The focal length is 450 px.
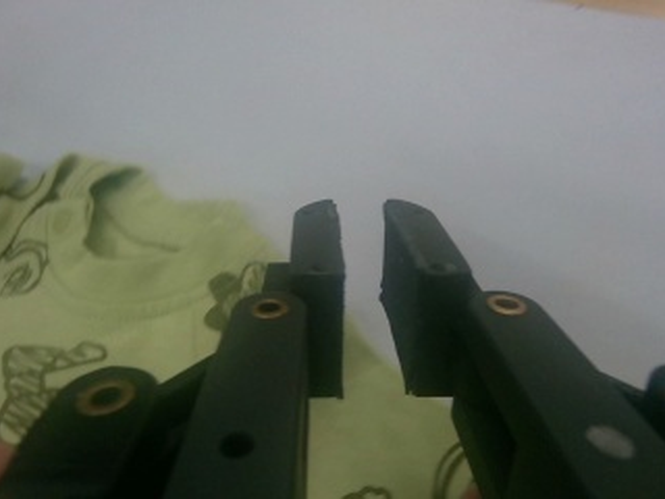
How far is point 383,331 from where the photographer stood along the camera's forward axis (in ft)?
0.485

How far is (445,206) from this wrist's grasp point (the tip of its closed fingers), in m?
0.073

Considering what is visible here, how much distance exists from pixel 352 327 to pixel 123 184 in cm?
12.3

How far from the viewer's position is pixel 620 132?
0.182 metres

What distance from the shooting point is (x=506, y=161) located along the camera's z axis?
0.180 metres

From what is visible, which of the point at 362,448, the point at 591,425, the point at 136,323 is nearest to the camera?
the point at 591,425

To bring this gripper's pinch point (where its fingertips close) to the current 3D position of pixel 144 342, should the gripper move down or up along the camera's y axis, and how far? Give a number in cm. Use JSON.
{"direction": "down", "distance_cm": 2.6}

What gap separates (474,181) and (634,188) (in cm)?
5.6

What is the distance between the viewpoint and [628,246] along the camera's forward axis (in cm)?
15.3

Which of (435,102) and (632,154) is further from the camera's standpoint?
(435,102)

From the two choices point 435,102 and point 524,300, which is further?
point 435,102

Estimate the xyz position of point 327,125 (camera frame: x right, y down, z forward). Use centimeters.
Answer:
(-0.2, -5.6, 20.5)

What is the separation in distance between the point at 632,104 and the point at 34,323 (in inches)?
9.85

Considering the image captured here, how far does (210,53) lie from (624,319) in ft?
0.774

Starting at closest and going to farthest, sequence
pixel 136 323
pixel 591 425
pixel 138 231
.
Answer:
pixel 591 425 → pixel 136 323 → pixel 138 231

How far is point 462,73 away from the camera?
0.706 feet

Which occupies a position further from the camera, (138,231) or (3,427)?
(138,231)

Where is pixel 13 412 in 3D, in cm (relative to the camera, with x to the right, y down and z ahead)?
(-9.7, 5.0, 13.5)

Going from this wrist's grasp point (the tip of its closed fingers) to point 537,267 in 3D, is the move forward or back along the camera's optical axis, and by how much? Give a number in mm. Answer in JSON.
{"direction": "forward", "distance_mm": 41}

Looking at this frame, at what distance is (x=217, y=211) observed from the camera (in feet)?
0.602

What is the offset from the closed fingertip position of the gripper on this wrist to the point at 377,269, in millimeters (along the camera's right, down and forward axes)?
(8, 1, 49)

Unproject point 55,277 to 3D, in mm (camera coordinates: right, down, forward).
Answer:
(-105, 11, 168)

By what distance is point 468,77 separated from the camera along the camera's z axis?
0.698 feet

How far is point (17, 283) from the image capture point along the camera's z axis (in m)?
0.170

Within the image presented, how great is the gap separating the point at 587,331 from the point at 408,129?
0.350ft

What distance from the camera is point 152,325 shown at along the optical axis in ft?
0.519
